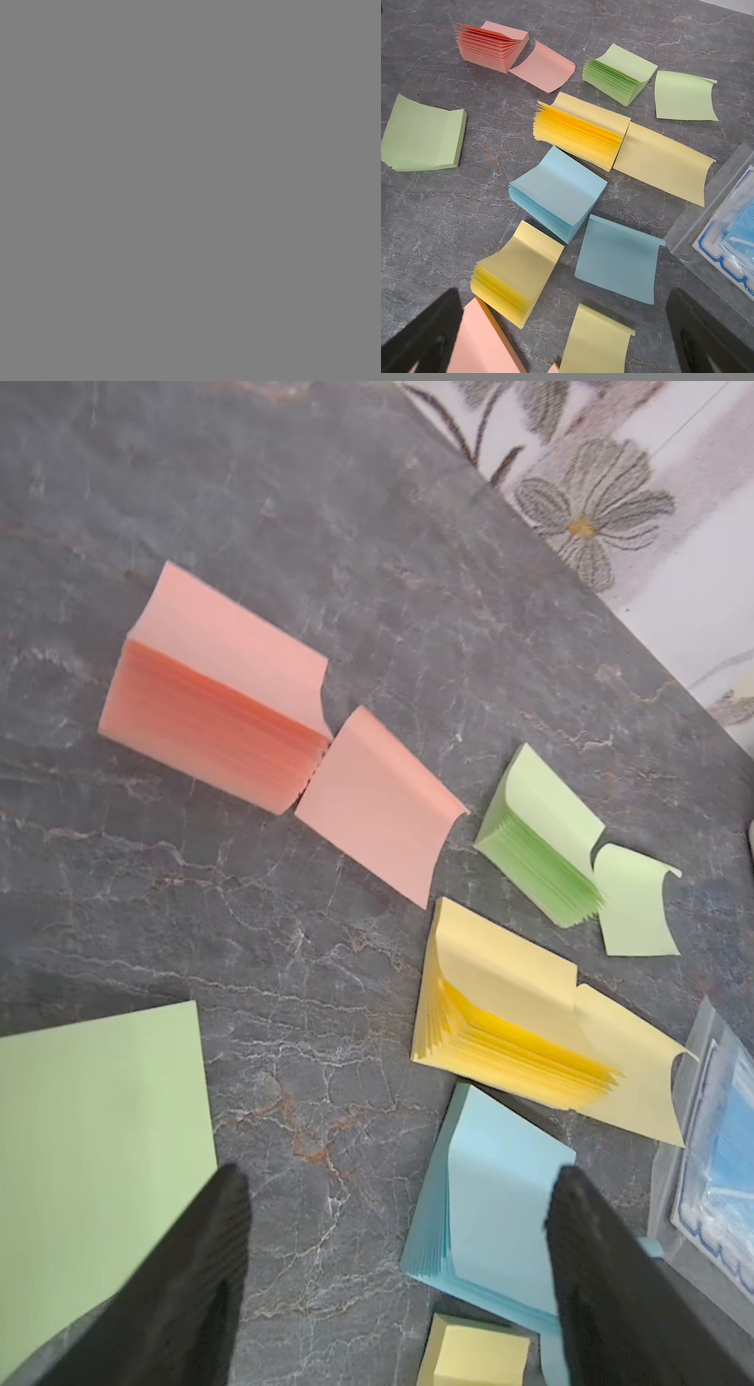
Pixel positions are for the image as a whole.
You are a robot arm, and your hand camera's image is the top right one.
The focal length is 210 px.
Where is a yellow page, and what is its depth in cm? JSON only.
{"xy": [599, 342], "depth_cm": 19.0}
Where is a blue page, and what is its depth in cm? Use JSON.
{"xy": [617, 258], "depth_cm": 21.5}
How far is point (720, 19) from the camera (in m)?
0.369
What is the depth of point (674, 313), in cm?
9.5
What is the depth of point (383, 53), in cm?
35.8
